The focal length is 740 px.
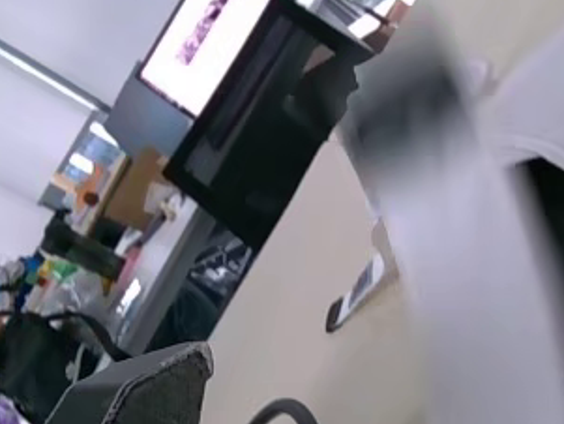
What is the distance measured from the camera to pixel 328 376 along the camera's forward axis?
0.463 metres

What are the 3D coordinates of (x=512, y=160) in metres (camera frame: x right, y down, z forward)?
(0.095, -0.021, 0.295)

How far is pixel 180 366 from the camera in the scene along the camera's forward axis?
9.6 cm

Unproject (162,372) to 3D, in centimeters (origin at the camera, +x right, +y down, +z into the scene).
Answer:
(-1.4, 1.9, 8.9)

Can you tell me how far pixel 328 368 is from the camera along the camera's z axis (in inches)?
18.44

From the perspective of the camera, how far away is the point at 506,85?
339 mm

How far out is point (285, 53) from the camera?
138.7 centimetres

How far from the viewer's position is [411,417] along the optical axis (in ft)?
1.164

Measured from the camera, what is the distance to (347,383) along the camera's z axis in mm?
435

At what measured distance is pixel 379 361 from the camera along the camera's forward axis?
41.6 centimetres

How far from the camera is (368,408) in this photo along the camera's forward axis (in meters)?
0.397
